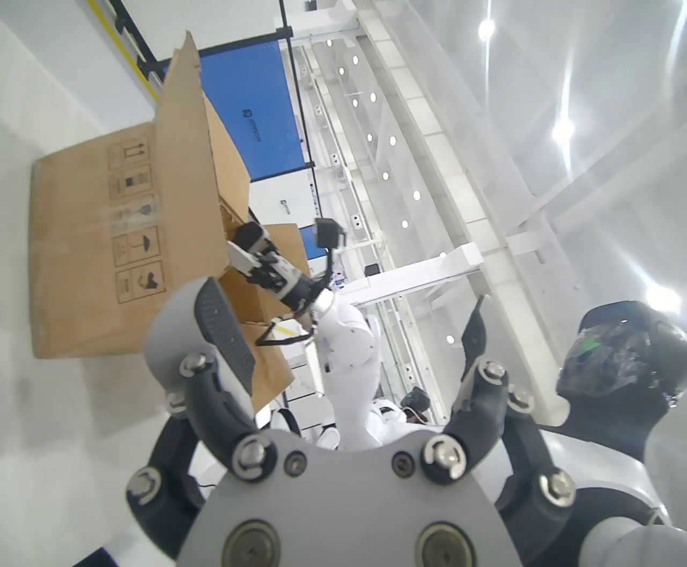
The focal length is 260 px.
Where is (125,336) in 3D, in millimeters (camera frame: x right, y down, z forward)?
(-225, 54, 245)

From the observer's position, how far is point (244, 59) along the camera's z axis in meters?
1.926

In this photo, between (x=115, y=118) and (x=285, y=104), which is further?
(x=285, y=104)

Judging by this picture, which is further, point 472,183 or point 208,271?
point 472,183

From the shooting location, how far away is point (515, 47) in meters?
3.816

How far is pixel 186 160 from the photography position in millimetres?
210

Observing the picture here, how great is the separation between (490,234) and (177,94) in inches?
228.90

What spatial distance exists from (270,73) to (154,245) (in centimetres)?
255.5

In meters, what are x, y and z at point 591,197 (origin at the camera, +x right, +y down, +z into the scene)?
(3.599, -1.288, 3.620)

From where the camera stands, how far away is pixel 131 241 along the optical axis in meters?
0.247

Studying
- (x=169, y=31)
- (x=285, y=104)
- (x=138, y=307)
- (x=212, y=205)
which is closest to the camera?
(x=212, y=205)

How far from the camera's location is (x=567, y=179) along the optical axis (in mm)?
3823

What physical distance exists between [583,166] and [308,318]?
5.064 m

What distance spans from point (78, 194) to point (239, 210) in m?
0.260

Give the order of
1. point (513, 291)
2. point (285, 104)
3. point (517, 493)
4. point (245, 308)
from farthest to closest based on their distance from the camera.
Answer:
point (513, 291), point (285, 104), point (245, 308), point (517, 493)

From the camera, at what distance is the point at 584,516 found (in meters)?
0.258

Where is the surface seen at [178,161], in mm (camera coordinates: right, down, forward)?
(-153, -108, 220)

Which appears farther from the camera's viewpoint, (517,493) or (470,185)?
(470,185)

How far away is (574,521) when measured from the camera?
0.847 feet

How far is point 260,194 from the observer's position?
3.422 metres

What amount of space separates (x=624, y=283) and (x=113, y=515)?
539.5 centimetres

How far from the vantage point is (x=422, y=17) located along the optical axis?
16.765ft

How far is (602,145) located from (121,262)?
5.149 metres
